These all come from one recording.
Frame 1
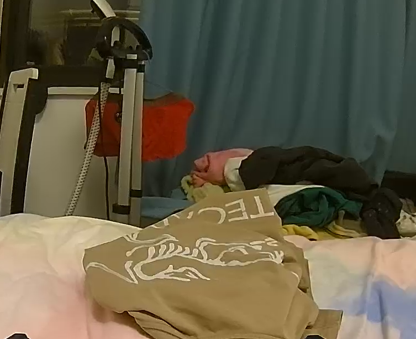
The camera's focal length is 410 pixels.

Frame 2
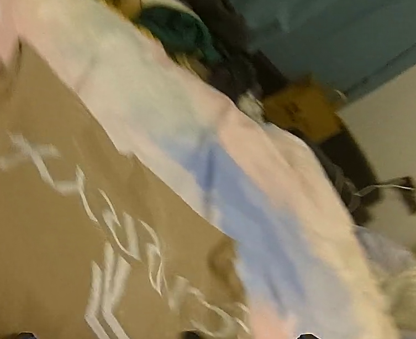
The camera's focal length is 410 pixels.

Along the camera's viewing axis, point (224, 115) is 0.64 meters out.
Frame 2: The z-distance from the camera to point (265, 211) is 0.57 meters.
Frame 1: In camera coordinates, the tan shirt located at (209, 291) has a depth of 0.42 meters.
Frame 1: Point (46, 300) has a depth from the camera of 0.44 meters.
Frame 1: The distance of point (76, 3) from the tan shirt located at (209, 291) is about 1.83 meters.
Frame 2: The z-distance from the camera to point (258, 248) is 0.50 meters.
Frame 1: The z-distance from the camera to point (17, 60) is 1.85 meters.
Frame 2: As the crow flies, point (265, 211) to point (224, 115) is 0.17 meters.
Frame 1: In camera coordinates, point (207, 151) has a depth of 1.77 meters.
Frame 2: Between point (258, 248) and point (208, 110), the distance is 0.22 meters.
